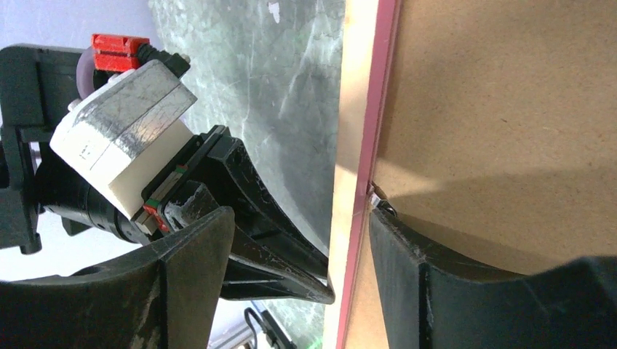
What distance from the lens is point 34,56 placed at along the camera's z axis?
17.2 centimetres

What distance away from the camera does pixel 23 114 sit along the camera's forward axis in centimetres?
17.6

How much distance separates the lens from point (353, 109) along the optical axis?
0.13 metres

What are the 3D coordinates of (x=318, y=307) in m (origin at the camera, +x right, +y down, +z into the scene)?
(0.004, 0.130, 0.306)

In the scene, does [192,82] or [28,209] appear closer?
[28,209]

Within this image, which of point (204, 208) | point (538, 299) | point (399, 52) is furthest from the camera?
point (204, 208)

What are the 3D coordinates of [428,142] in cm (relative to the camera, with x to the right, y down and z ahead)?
(4.1, -1.1, 11.4)

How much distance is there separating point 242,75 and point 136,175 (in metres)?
0.13

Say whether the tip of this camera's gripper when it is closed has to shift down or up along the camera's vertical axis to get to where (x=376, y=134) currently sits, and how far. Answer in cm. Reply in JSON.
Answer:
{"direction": "up", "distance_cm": 3.5}

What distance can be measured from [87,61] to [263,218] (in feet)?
0.41

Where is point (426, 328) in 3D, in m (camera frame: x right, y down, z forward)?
(0.026, 0.037, 0.074)

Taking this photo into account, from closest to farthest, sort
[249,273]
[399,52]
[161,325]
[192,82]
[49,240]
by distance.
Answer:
[161,325]
[399,52]
[249,273]
[192,82]
[49,240]

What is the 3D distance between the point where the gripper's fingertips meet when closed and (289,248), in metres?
0.06

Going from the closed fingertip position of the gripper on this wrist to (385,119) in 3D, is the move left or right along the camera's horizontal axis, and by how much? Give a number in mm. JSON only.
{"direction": "right", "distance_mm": 34}

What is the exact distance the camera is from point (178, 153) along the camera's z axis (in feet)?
0.58

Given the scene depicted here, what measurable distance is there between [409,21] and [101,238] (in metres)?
0.57

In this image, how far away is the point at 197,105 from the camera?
390mm

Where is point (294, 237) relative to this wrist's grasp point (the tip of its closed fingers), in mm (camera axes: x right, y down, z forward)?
(-7, 22, 52)

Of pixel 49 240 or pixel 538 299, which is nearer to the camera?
pixel 538 299

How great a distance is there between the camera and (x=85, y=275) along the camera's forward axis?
0.07m

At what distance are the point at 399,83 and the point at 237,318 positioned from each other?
0.77 meters

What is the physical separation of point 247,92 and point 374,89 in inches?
5.92

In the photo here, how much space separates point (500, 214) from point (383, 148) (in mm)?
51

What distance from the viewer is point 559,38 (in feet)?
0.24

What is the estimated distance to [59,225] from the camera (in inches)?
18.07

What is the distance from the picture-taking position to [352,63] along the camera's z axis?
0.12 m

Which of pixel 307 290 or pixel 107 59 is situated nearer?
pixel 107 59
